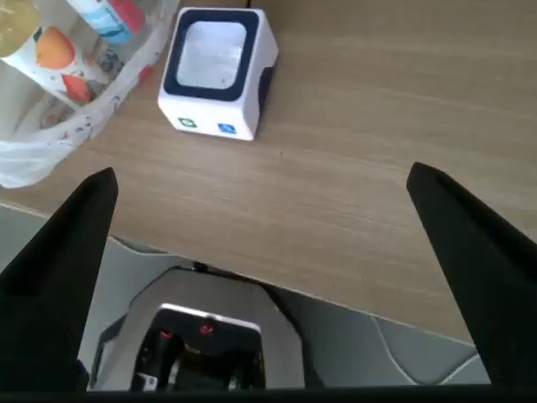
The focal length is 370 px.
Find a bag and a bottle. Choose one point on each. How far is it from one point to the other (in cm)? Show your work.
Bag: at (2, 124), depth ≈ 45.5 cm
Bottle: at (31, 44), depth ≈ 35.3 cm
Offset in the image plane ≈ 10.6 cm
Depth offset = 45.5 - 35.3 = 10.2 cm
Total distance = √(offset in the image plane² + depth offset²) = √(10.6² + 10.2²) = 14.7 cm
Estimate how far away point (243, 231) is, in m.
0.371
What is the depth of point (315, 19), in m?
0.414
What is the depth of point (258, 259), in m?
0.359
